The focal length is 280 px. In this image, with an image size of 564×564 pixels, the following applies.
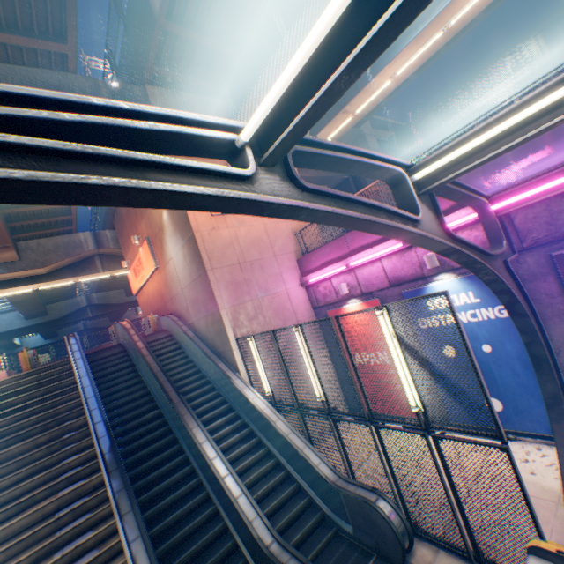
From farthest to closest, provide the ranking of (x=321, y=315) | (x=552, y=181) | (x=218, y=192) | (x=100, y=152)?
(x=321, y=315), (x=552, y=181), (x=218, y=192), (x=100, y=152)

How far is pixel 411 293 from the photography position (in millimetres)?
8836

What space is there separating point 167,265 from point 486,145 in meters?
12.7

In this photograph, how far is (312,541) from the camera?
644 cm

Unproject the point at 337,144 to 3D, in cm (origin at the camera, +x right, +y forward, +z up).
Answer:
(66, 331, 161)

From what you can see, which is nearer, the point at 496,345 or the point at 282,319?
the point at 496,345

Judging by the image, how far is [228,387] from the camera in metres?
9.79

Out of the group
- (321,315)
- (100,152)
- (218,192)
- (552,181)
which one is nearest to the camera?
(100,152)

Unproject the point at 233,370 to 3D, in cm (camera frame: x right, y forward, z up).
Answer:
(-170, 997, -313)

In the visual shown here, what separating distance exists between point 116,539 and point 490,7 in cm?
2399

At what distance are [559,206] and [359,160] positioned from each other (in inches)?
220

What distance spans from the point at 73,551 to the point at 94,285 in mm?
40269

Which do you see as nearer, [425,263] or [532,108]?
[532,108]

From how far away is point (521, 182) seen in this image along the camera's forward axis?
6.45 m

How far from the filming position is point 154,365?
9906 millimetres

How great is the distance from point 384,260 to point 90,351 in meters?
25.1

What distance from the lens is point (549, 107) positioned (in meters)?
3.13

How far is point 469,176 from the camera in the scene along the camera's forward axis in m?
7.18

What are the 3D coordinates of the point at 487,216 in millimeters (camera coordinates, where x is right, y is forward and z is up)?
(4472, 6129, 1427)

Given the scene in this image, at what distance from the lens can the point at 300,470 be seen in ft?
24.3

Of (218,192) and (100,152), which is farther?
(218,192)

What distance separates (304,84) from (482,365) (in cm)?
865

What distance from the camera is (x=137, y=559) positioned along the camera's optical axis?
5113mm
